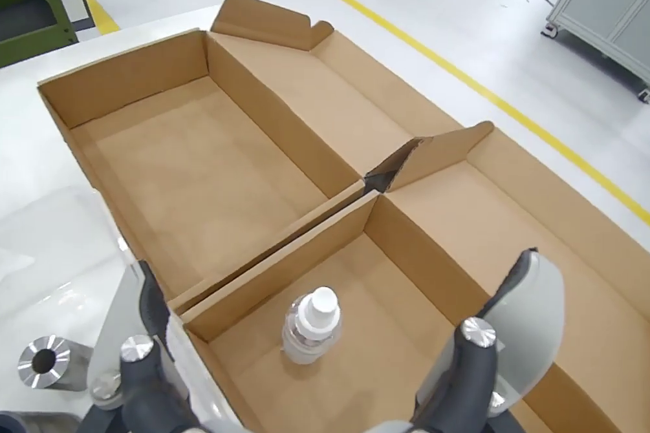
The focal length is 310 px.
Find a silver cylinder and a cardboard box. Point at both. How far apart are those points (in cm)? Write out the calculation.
Silver cylinder: pixel (51, 360), depth: about 22.2 cm
Cardboard box: pixel (411, 259), depth: about 31.3 cm
Offset across the image: about 30.2 cm
Depth offset = 31.3 - 22.2 = 9.1 cm
Distance = sqrt(offset across the image^2 + depth offset^2) = sqrt(30.2^2 + 9.1^2) = 31.5 cm
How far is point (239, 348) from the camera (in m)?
0.282
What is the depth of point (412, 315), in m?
0.311
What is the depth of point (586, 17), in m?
1.698
